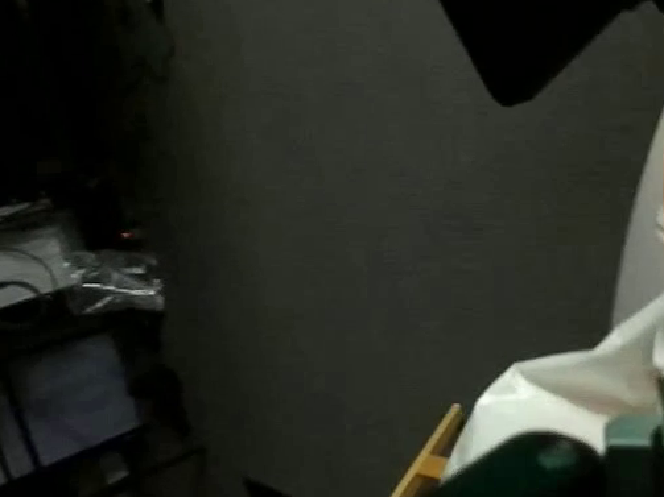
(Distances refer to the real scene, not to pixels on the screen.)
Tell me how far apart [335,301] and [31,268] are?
1715 mm

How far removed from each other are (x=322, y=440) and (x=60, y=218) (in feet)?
4.924

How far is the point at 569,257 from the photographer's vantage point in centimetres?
188.6

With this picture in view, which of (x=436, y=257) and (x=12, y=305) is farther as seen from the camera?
(x=12, y=305)

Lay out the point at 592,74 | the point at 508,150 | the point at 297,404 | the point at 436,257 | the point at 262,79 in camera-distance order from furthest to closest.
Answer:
1. the point at 297,404
2. the point at 262,79
3. the point at 436,257
4. the point at 508,150
5. the point at 592,74

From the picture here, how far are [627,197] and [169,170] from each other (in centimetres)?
214.2

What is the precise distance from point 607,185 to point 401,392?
3.609ft

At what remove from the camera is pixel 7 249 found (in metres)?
4.036

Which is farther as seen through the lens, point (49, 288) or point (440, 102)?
point (49, 288)

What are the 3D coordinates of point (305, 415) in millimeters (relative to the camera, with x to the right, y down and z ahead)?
(-79, 553, 3274)

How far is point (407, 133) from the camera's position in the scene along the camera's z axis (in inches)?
87.73

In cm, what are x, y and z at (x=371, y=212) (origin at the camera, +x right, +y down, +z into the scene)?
(10.2, -9.0, 247.9)

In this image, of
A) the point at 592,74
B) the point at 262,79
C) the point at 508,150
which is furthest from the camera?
the point at 262,79

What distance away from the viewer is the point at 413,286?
95.19 inches

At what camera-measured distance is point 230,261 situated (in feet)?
11.007

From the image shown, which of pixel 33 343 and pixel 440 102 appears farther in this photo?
pixel 33 343

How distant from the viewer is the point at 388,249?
8.074ft

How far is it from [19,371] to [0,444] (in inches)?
14.53

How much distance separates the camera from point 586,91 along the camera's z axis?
1699mm

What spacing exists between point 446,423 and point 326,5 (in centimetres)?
104.9

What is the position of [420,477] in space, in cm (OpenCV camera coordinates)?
(21.3, 55.7, 235.1)

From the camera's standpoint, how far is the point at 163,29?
320.5cm

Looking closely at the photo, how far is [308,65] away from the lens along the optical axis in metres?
2.512
